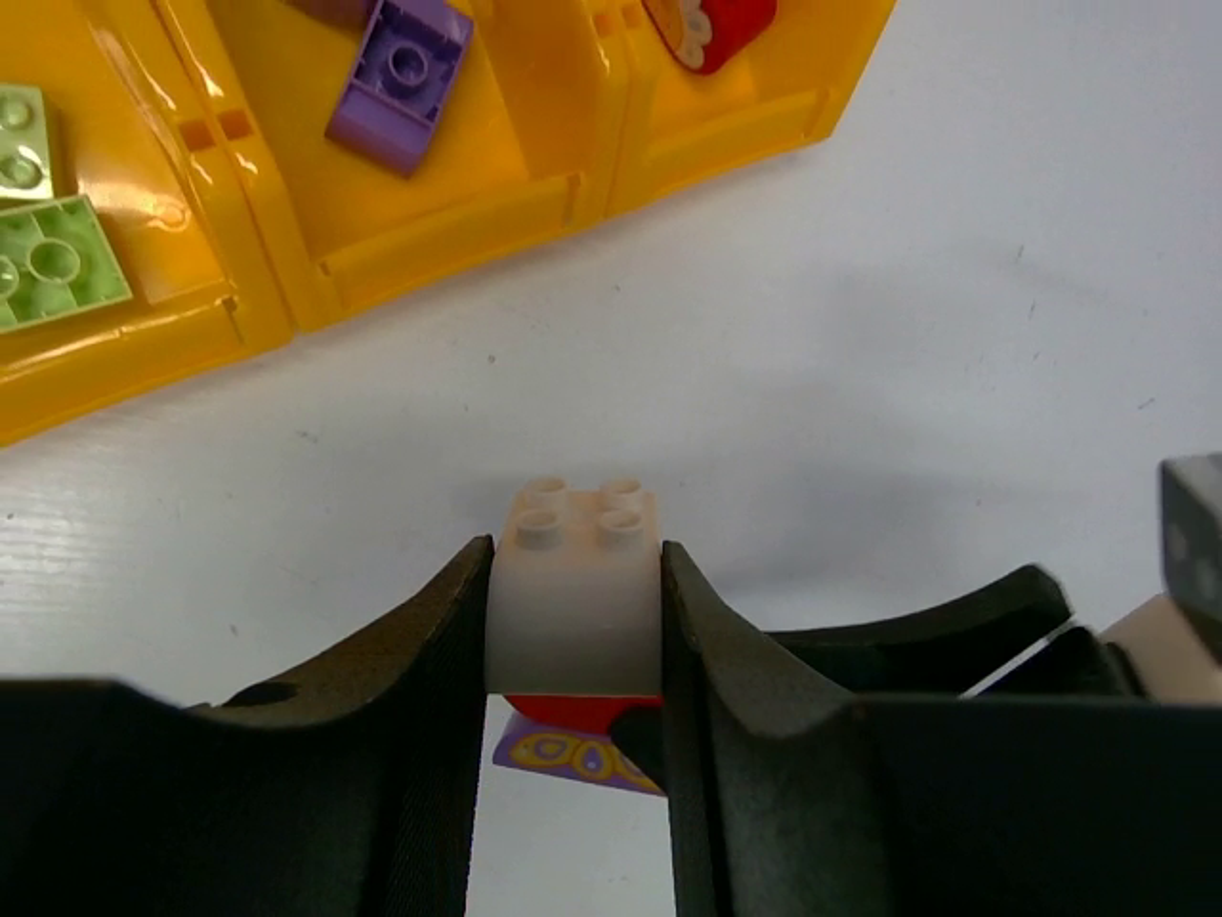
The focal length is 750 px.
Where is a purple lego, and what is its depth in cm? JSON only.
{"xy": [413, 48], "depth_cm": 25.1}
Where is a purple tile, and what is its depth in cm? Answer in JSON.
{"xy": [531, 746], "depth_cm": 15.5}
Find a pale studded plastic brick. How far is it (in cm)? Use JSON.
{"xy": [575, 591], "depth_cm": 13.0}
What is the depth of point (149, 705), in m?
0.041
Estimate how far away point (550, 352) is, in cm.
31.7
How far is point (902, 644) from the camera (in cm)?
21.3
